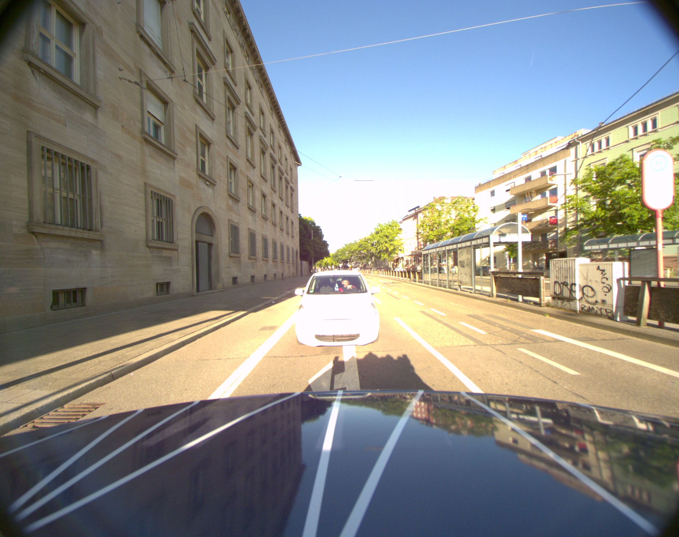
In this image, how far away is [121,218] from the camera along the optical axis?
26.6ft

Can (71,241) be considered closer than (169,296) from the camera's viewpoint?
Yes

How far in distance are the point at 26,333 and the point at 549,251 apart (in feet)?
143

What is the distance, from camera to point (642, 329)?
15.9 ft

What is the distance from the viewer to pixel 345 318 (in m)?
4.32

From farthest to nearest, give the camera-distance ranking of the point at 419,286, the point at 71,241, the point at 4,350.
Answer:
the point at 419,286, the point at 71,241, the point at 4,350

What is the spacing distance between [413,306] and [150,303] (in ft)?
33.9

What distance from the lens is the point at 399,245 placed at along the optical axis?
6338cm

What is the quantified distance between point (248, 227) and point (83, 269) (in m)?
12.6

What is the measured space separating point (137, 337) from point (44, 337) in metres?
2.06

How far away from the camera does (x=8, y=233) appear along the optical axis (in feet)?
17.6

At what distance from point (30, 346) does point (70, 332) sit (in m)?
1.13

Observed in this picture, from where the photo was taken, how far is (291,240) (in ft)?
115

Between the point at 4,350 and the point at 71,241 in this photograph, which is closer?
the point at 4,350

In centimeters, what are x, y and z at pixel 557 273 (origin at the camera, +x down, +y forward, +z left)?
(6, 676, -614)

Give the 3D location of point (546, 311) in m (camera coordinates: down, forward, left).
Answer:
(1.19, 7.12, -6.13)

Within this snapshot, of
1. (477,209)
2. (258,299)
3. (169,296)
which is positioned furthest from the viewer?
(477,209)

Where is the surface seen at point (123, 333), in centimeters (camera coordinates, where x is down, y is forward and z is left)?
(156, 592, 539)

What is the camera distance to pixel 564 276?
21.5 feet

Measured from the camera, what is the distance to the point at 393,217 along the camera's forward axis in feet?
223

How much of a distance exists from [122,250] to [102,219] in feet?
3.71

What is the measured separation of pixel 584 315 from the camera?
6027 millimetres
